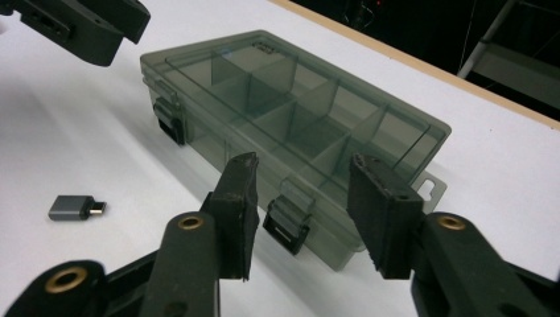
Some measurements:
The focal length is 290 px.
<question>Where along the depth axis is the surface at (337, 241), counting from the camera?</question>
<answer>146 millimeters</answer>
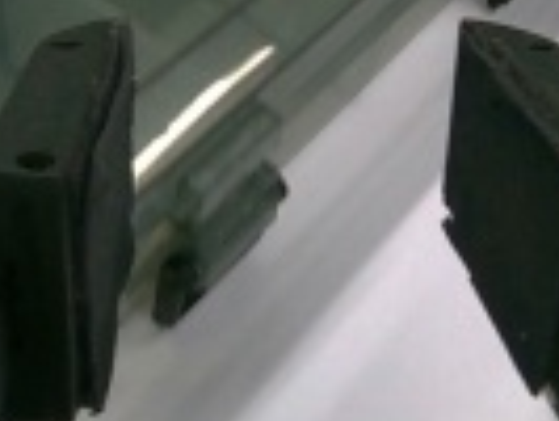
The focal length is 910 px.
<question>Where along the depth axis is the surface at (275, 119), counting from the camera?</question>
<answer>143 millimeters</answer>
